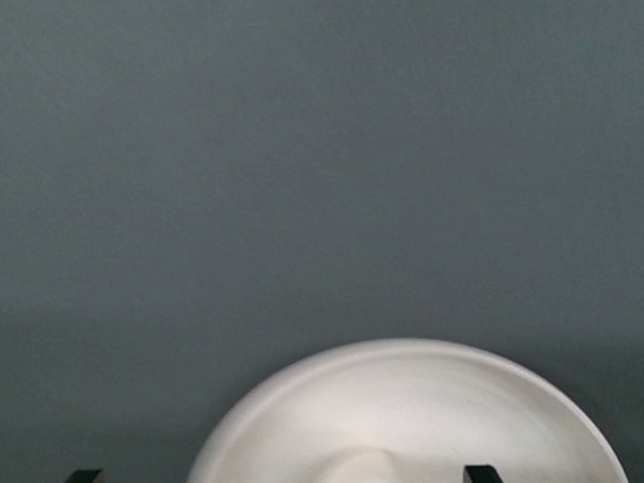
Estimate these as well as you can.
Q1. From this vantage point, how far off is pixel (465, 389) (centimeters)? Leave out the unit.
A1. 25.9

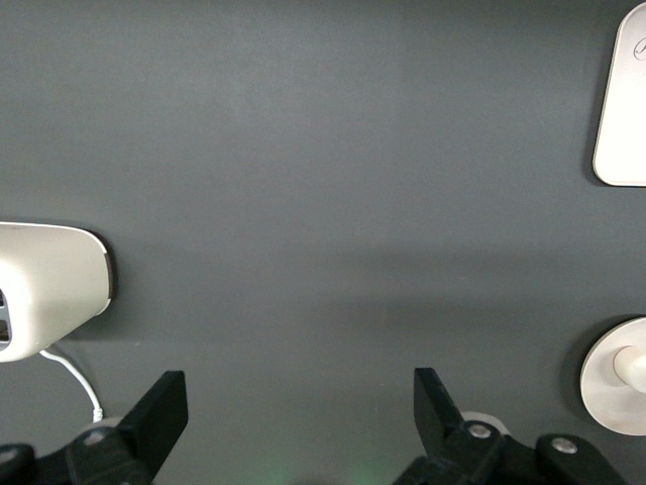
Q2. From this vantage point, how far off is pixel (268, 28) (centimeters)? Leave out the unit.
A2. 49.9

